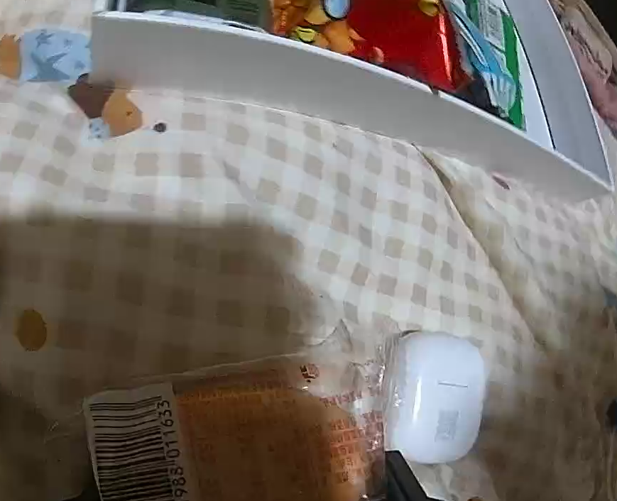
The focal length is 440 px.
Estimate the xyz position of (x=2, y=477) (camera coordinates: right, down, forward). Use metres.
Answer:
(-0.069, 0.048, 0.071)

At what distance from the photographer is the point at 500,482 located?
0.507 feet

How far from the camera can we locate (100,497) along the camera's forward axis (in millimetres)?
72

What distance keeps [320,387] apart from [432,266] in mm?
85

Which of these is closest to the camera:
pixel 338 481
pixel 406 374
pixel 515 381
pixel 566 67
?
pixel 338 481

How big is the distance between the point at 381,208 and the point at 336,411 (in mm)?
85

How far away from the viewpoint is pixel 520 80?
230 millimetres

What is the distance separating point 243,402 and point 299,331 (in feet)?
0.129

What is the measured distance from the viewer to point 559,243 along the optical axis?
201 millimetres

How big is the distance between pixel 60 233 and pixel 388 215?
11.2cm

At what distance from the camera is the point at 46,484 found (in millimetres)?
79

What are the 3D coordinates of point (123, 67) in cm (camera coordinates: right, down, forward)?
(-5.4, -6.0, 11.9)

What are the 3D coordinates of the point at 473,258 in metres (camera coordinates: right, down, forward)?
(0.070, 0.001, 0.177)

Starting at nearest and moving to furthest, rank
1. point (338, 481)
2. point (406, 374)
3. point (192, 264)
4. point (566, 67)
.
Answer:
1. point (338, 481)
2. point (192, 264)
3. point (406, 374)
4. point (566, 67)

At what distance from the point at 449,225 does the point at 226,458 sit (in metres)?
0.133

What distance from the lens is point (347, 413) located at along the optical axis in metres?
0.099

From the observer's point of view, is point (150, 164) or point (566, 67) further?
point (566, 67)

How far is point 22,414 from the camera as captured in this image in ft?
0.271

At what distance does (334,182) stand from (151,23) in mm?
79

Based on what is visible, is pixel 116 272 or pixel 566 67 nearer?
pixel 116 272

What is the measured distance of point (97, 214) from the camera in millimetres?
111

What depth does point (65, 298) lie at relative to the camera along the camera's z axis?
0.098 metres

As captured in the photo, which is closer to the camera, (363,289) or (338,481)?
(338,481)
